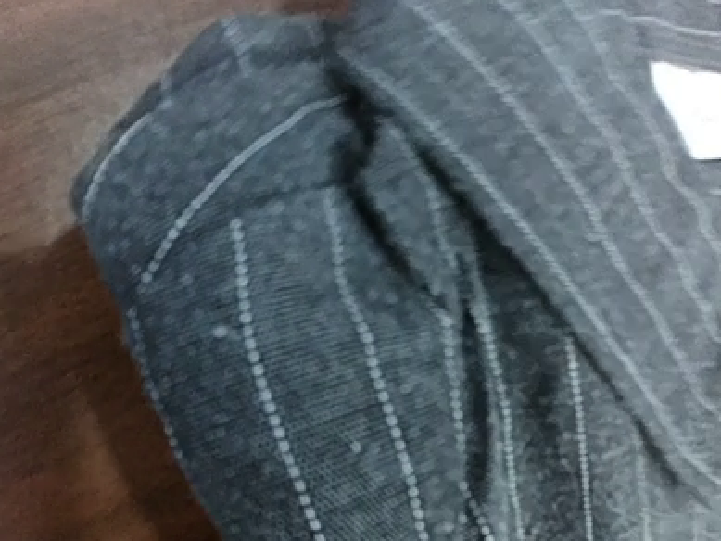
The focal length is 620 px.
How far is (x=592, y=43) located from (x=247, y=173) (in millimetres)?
68

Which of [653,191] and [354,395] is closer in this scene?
[354,395]

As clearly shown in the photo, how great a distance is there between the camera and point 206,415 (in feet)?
0.255

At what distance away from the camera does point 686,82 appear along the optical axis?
0.430ft

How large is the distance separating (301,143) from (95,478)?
68mm

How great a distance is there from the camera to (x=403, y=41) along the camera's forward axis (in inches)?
3.68

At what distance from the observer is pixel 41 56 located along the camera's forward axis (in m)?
0.100

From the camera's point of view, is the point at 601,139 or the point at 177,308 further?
the point at 601,139

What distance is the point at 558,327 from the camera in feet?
0.339

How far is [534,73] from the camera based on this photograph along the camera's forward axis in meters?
0.100

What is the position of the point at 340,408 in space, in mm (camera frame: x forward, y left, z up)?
(77, 3, -17)

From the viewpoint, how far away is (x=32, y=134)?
0.099 m

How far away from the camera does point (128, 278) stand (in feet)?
0.271

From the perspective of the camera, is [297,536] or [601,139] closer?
[297,536]

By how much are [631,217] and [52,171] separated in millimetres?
105

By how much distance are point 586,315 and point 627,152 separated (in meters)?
0.033

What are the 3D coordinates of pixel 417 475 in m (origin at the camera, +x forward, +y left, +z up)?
(0.077, -0.007, -0.026)

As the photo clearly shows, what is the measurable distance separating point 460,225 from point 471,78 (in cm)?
2.4

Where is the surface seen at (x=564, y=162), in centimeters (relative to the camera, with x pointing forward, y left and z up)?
(10.2, -3.4, 1.9)

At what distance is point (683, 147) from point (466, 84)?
0.057 m

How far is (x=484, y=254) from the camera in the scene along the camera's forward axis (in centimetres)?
10.2
